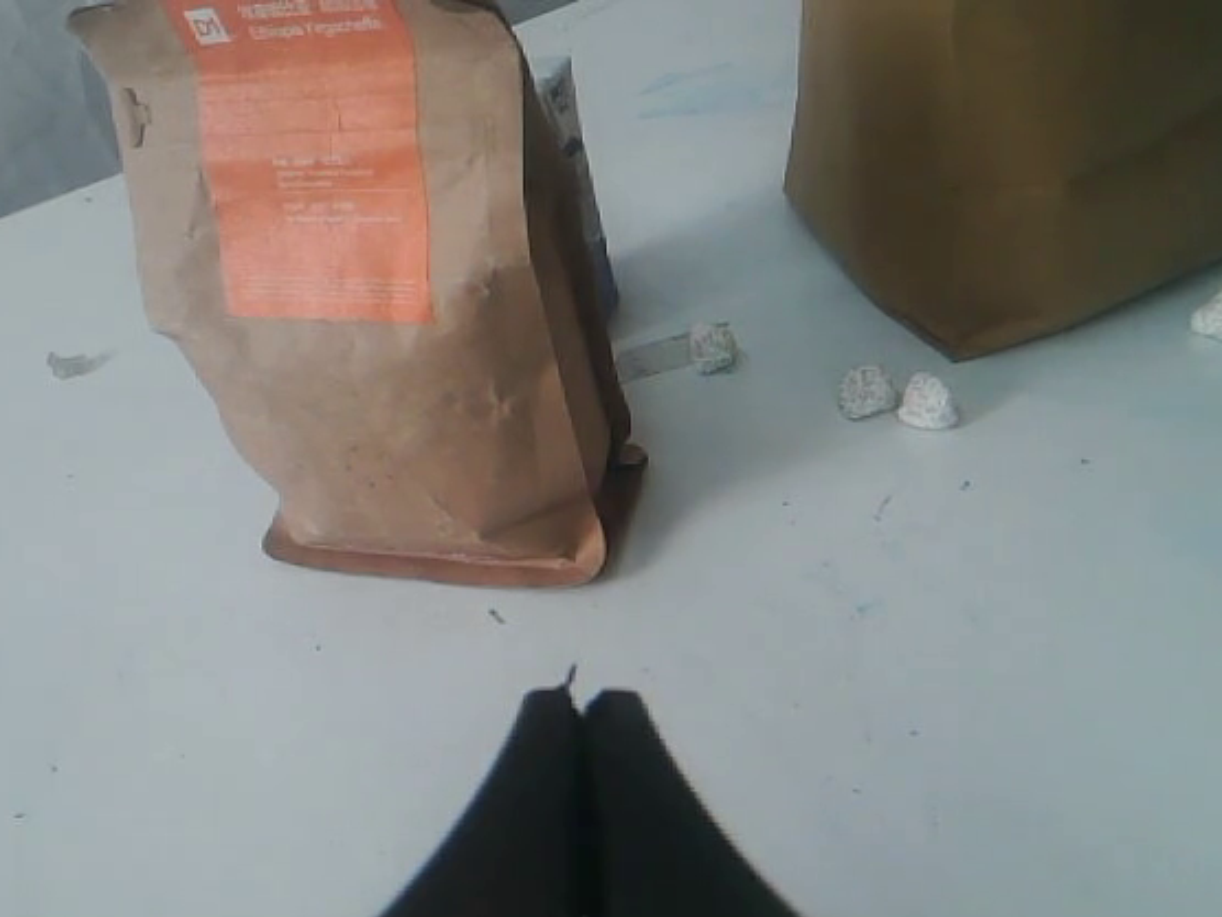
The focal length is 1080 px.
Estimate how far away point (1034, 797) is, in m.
0.25
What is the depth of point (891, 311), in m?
0.40
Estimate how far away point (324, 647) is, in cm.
32.5
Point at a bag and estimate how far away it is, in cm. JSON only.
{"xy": [363, 262], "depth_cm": 25.0}
